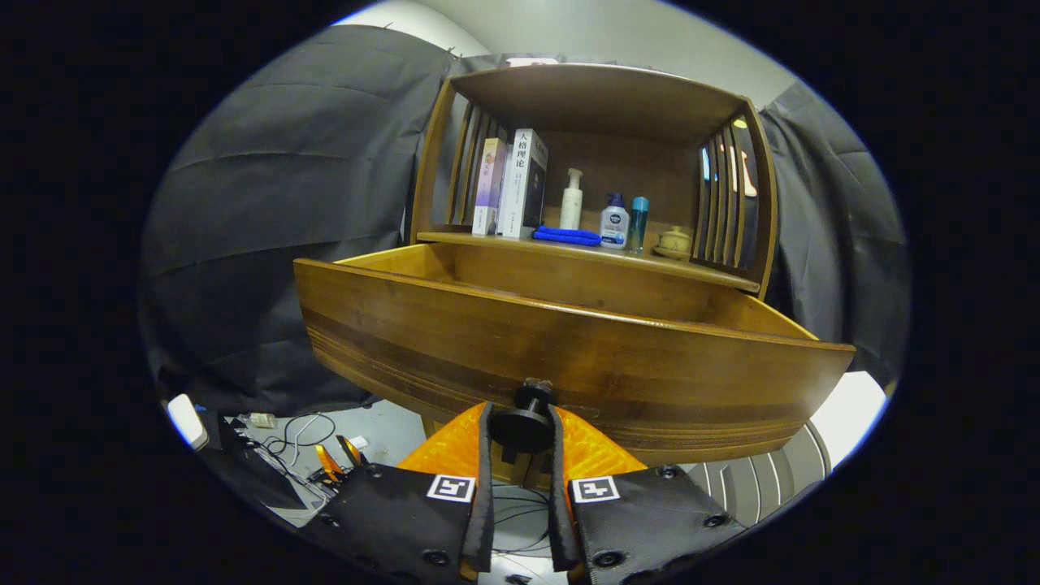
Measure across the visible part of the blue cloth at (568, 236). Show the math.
True size ≈ 13.5 cm
Endpoints: (535, 232), (601, 240)
Apparent size = √((601 - 535)² + (240 - 232)²) = 66 px
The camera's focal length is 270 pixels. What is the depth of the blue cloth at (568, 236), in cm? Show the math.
Distance = focal length · true size / apparent size = 270 · 13.5 / 66 = 55.2 cm
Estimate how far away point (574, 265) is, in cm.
44.6
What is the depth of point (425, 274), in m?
0.415
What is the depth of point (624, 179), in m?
0.590
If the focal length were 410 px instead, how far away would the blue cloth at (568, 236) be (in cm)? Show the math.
Distance = focal length · true size / apparent size = 410 · 13.5 / 66 = 83.9 cm
